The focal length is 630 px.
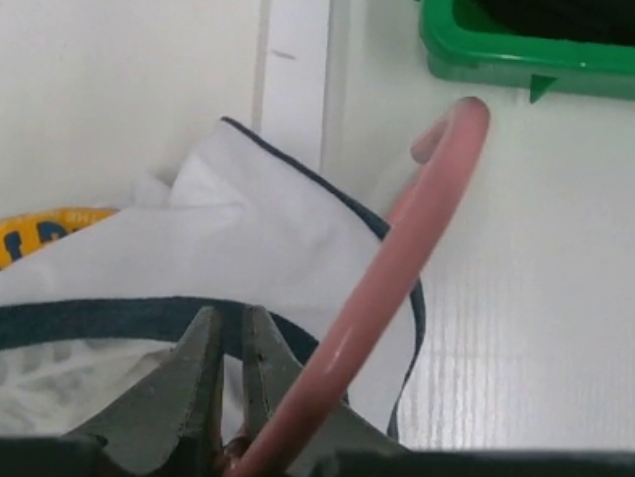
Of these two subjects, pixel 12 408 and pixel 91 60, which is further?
pixel 91 60

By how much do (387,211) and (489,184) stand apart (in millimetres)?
51

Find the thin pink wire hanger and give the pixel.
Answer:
(413, 250)

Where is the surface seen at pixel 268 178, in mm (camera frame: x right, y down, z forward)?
(-19, -23, 242)

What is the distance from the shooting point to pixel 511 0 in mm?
290

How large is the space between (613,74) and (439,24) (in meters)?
0.07

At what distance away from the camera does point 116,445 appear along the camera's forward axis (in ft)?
0.23

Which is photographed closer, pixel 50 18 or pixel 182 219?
pixel 182 219

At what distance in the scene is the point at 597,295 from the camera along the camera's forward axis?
1.023 ft

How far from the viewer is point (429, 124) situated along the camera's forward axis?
0.32 meters

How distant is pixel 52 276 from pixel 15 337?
24 millimetres

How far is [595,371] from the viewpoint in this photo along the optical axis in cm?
30.7

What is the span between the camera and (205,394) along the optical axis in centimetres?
9.4

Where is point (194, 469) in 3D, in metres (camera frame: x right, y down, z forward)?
(-0.014, 0.027, 0.072)

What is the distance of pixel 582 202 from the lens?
1.042 ft

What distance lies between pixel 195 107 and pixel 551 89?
0.575ft

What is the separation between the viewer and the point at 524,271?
12.25 inches

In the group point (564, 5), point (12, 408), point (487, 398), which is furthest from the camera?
point (487, 398)
